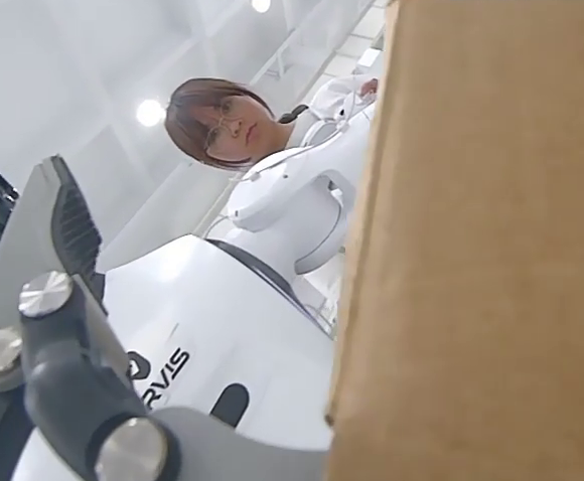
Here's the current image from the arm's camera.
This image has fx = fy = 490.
Find the real distance, not the image one, between the point at <231, 407> and the point at <295, 449>.
around 0.35 m

How far into the scene is the point at <231, 407>, counting from the camera?
around 0.41 m

Please tell me the depth of the point at <39, 23> as seen from the camera.
around 3.42 m

If you measured from the camera, would the point at <2, 188> or the point at <127, 196> be closer?
the point at <2, 188>

I'd like the distance from the camera to the point at <273, 81>.
around 5.17 m

depth of the point at <295, 449>
around 0.07 m

Estimate the camera's range to the point at <92, 148>.
around 4.21 m

